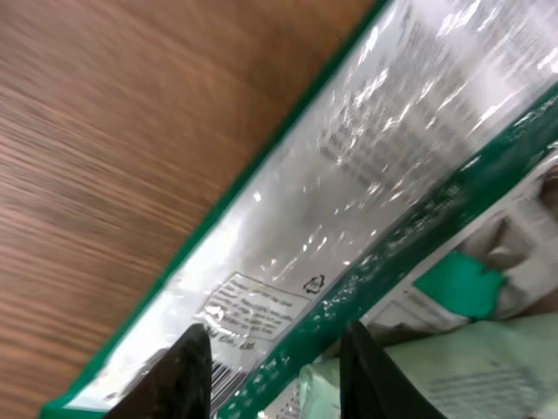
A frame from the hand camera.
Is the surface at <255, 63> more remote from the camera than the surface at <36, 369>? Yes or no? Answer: no
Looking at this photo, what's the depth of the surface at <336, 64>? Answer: Looks like 4.1 inches.
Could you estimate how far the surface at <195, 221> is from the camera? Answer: 4.7 inches, roughly.
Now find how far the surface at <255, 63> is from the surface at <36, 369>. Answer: 5.2 inches
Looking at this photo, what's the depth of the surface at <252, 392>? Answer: About 5.7 inches from the camera.
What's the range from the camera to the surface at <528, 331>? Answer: Close to 5.5 inches.
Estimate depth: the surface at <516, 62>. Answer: 4.2 inches.
